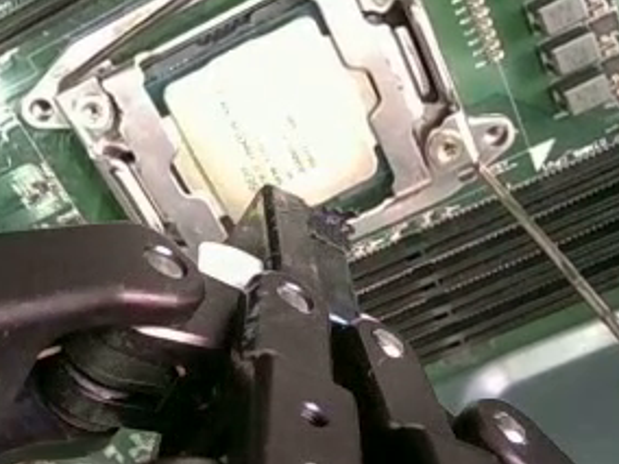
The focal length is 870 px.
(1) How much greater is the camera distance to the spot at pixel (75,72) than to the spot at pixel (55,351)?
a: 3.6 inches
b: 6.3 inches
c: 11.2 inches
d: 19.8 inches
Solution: a: 3.6 inches
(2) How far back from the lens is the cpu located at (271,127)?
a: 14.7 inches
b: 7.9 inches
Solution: b: 7.9 inches
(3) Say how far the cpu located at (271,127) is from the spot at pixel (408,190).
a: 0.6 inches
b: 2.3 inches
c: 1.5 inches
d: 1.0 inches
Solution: c: 1.5 inches
